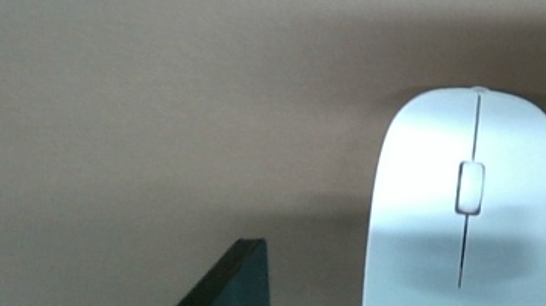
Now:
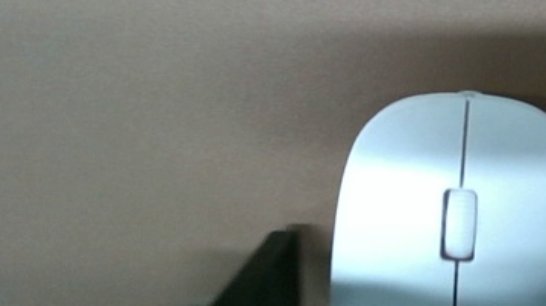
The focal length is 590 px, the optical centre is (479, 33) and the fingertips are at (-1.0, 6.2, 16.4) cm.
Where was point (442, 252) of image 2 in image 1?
[456, 208]
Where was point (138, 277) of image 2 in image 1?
[172, 222]
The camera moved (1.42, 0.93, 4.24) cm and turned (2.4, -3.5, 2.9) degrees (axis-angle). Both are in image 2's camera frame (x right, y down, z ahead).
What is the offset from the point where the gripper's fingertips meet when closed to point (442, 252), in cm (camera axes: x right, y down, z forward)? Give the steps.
Match in image 1: (456, 208)
Lens distortion: small
Corrected for the turn = (456, 208) rotated by (-2.4, 3.5, -2.9) degrees = (502, 235)
Parallax in x = 502 − 442 = 60 px
Pixels from centre = 502 − 479 = 23 px
Depth = (focal length × move right − pixels from centre × move ahead) / parallax = (590 × 1.42 − 23 × 4.24) / 60 = (837.8 − 97.52) / 60 = 740.28 / 60 = 12.3 cm
Right of the camera = (x − centre x) × depth / focal length = (442 − 479) × 12.3 / 590 = -0.8 cm
Down from the camera = (y − centre y) × depth / focal length = (252 − 33) × 12.3 / 590 = 4.6 cm
From the fingertips = (right, down, depth) − fingertips = (-0.8, 4.6, 12.3) − (-1.0, 6.2, 16.4) = (0.2, -1.6, -4.1) cm
Would the fingertips close on that exact spot? no
